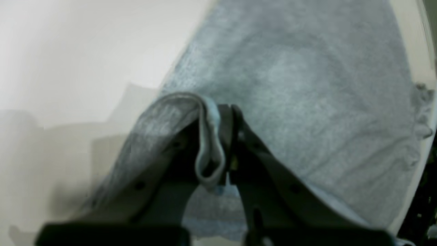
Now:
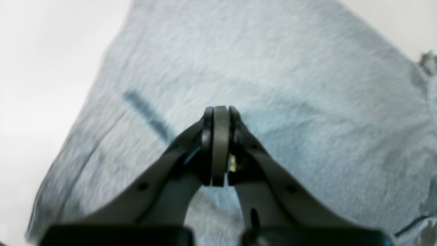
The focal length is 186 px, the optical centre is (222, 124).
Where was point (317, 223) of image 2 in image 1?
on the gripper
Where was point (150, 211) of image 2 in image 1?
on the gripper
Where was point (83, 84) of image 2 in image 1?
out of view
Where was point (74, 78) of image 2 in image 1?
out of view
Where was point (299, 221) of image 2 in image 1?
on the gripper
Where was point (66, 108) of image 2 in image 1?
out of view
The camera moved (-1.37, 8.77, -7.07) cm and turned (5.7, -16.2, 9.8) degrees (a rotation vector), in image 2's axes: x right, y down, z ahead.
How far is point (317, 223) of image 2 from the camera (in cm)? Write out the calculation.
Same point in image 1: it moves with the camera, so can't triangulate
Depth by eye ~ 5.1 cm
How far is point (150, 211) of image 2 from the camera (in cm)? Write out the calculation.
Same point in image 1: it moves with the camera, so can't triangulate
Depth by eye ~ 5.5 cm
